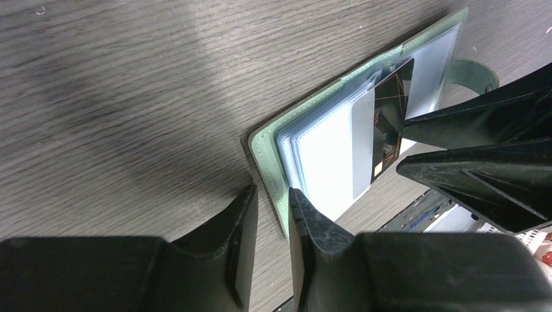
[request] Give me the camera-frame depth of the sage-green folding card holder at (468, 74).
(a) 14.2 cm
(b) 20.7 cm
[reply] b
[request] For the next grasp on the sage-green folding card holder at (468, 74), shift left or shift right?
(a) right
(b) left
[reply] a
